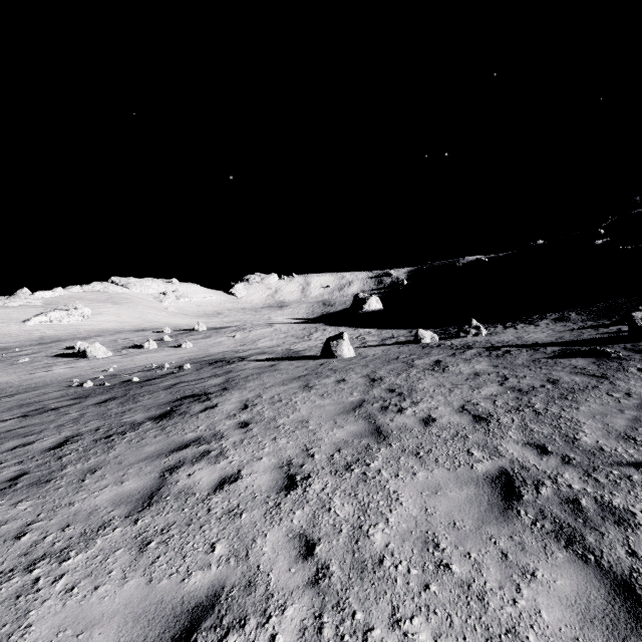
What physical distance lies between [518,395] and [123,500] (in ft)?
27.1

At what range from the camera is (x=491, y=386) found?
8570 mm

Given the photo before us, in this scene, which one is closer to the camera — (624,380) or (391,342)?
(624,380)

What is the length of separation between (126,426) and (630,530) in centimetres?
943

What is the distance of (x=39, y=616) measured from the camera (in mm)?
3078

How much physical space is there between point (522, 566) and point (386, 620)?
1.53m

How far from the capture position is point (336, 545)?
3713 mm

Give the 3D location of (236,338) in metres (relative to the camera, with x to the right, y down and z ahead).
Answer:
(-9.16, 1.90, 34.69)

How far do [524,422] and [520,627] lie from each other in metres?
4.20

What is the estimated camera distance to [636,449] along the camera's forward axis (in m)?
4.91

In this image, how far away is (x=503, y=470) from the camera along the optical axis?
4812 mm

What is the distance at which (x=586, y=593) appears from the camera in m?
2.94

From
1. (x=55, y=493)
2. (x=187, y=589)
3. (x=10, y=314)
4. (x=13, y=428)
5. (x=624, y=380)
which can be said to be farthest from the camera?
(x=10, y=314)

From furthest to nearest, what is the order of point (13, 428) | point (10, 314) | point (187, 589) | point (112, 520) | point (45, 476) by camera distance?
point (10, 314), point (13, 428), point (45, 476), point (112, 520), point (187, 589)

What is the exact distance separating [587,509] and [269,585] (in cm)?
385

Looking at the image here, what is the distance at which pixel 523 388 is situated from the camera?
8.12 m

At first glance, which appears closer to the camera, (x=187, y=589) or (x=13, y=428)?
(x=187, y=589)

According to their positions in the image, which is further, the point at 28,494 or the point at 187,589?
the point at 28,494

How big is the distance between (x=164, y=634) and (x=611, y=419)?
7.44 metres

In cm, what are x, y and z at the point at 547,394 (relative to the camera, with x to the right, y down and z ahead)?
(527, 172, 748)

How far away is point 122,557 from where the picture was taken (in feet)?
12.3

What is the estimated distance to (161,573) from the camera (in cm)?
348

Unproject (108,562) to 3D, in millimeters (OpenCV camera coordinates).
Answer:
(-2431, 2764, 3678)
